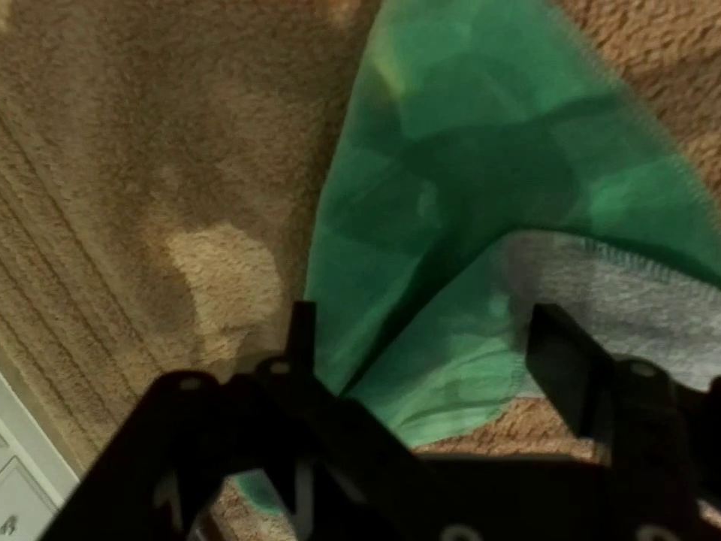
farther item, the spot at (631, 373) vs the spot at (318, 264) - the spot at (318, 264)
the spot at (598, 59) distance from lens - 146 mm
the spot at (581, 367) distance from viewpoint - 138 mm
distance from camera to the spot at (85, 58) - 162 mm
